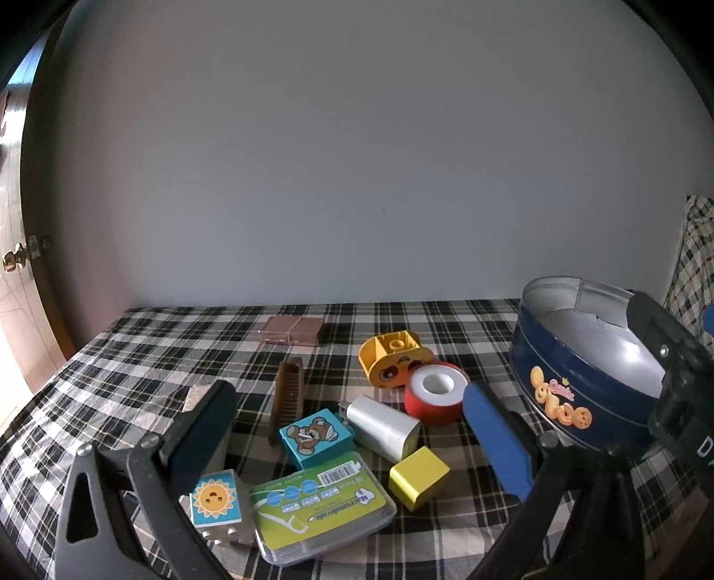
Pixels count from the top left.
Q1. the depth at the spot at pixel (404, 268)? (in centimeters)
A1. 38.3

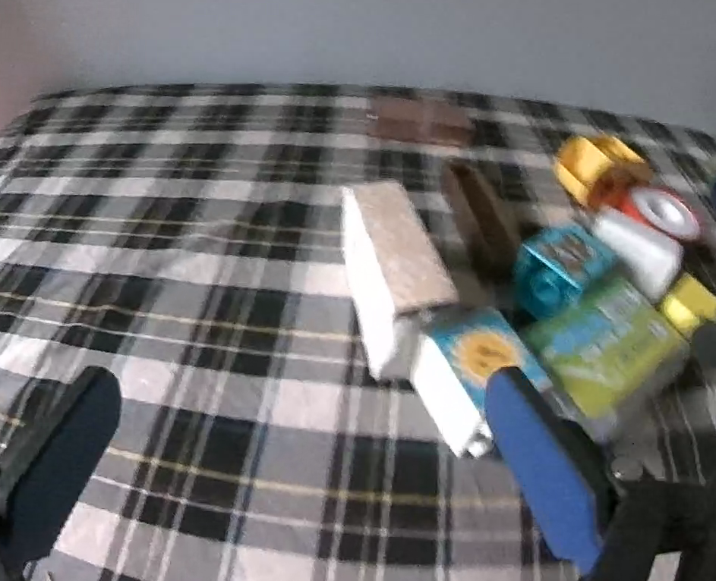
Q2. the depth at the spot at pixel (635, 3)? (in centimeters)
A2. 31.6

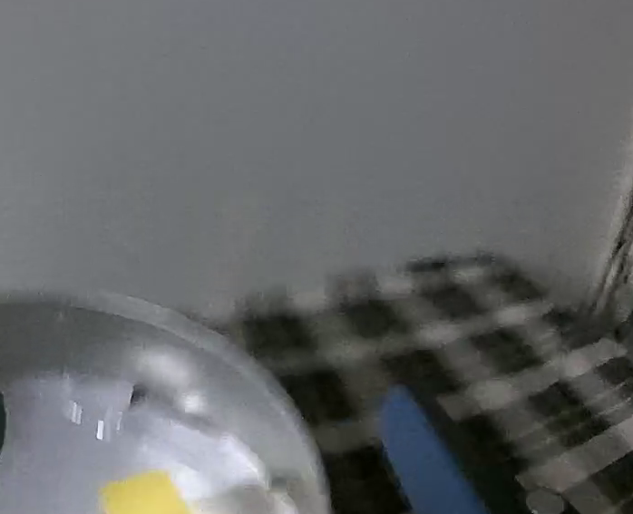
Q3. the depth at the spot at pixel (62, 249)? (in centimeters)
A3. 32.8

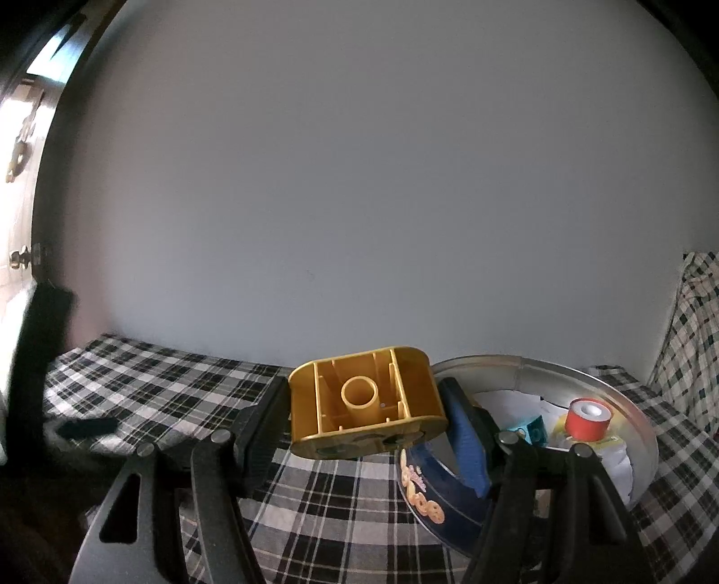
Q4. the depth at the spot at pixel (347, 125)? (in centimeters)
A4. 32.5

